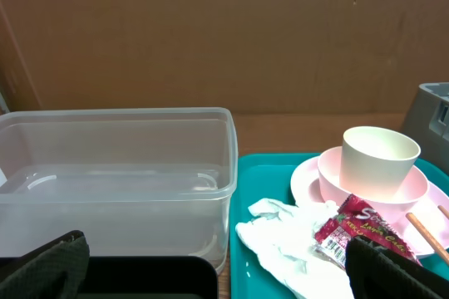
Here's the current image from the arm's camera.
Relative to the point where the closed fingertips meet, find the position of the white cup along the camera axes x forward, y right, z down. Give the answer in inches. 6.9, 6.5, -1.0
